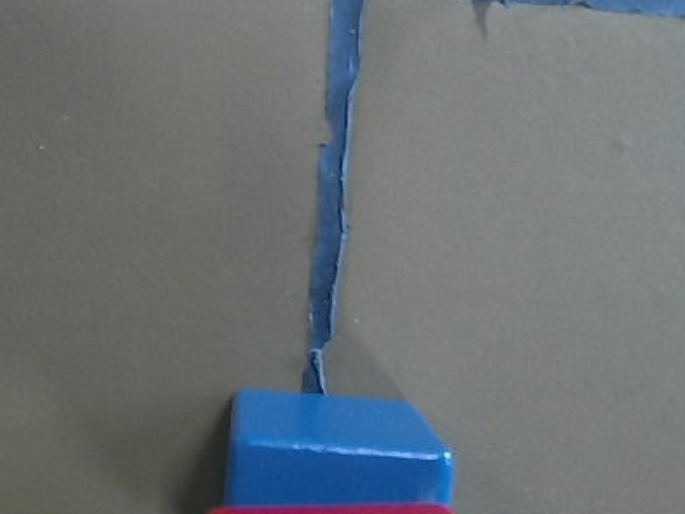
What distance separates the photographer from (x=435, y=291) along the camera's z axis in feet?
0.760

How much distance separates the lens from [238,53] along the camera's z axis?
0.221 metres

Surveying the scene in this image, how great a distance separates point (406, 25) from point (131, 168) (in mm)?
86

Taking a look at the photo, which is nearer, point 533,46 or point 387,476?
point 387,476

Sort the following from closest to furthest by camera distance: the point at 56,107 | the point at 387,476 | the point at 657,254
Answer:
the point at 387,476
the point at 56,107
the point at 657,254

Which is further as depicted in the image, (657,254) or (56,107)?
(657,254)

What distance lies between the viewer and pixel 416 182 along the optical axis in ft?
0.752

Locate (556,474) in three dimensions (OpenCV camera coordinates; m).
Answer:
(0.061, 0.062, 0.239)

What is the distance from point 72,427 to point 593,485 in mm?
149

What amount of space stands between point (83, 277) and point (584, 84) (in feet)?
0.492

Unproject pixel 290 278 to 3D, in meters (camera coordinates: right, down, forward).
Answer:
(-0.014, 0.006, 0.227)

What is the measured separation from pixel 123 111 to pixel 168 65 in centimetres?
1.8

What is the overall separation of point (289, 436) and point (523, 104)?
0.115m

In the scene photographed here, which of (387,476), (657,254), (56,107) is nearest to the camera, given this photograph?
(387,476)

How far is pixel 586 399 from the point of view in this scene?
239 millimetres

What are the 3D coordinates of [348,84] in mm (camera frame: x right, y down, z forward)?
(2, -48, 225)

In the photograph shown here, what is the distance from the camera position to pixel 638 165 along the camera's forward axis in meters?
0.236

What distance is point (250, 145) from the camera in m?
0.223

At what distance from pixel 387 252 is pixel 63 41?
106mm

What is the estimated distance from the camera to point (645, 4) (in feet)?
0.767

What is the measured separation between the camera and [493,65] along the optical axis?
0.230 m

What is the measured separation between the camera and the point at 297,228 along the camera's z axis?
0.742 feet

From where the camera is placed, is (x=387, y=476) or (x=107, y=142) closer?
(x=387, y=476)
